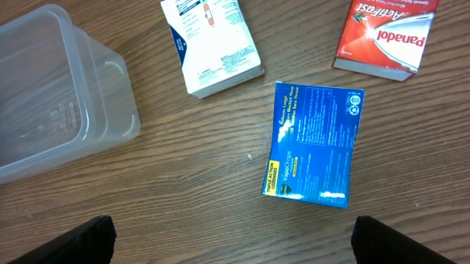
In this photo, the way the container seen at (61, 112) must go, left or right, to reach the blue box seen at (317, 111) is right.
Left/right direction to push the red Panadol box seen at (383, 38) to the container seen at (61, 112): left.
Against the container seen at (61, 112), in depth from the camera, the red Panadol box seen at (383, 38) is closer.
Vertical direction of the red Panadol box seen at (383, 38) from the container seen at (61, 112) in the frame: up
Toward the blue box seen at (317, 111), the red Panadol box seen at (383, 38) must move in the image in this vertical direction: down.
